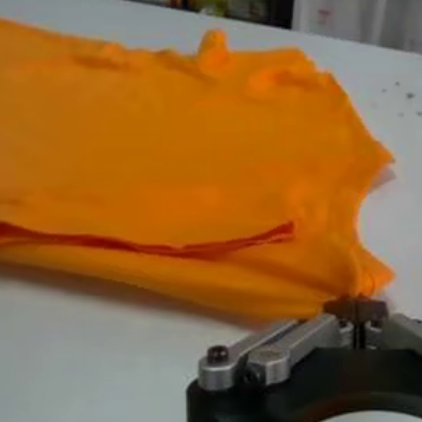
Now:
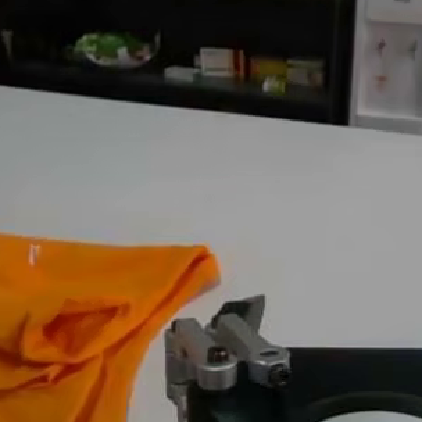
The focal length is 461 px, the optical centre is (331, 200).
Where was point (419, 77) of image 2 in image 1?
[363, 14]
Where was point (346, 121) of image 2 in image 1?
hidden
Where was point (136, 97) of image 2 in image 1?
hidden
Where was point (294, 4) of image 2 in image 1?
out of view
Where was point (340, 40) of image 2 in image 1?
out of view
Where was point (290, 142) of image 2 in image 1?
[191, 31]
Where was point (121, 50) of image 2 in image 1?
out of view
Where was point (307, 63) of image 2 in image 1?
out of view
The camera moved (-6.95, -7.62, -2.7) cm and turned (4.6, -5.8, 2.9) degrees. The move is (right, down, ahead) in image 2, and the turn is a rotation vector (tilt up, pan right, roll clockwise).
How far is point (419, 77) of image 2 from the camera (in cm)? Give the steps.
Match in image 1: (363, 14)
Lens distortion: small
Corrected for the turn = (363, 14) rotated by (-4.6, 5.8, -2.9) degrees = (400, 51)
Disparity in y = 51 − 77 = -26 px
Pixels from centre = 51 − 200 = -149 px
Depth = (focal length × move down − pixels from centre × move ahead) / disparity = (461 × (-7.62) − (-149) × (-2.7)) / (-26) = (-3512.82 − 402.3) / (-26) = -3915.12 / (-26) = 150.6 cm
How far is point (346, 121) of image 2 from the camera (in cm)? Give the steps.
Match in image 1: hidden, so can't triangulate
Depth ≈ 168.1 cm
